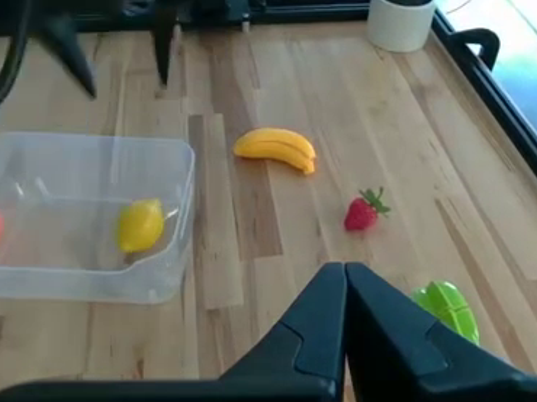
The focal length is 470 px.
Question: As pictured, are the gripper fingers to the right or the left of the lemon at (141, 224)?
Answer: right

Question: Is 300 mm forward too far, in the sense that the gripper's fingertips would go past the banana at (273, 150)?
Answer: no

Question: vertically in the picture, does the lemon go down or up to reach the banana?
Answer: up

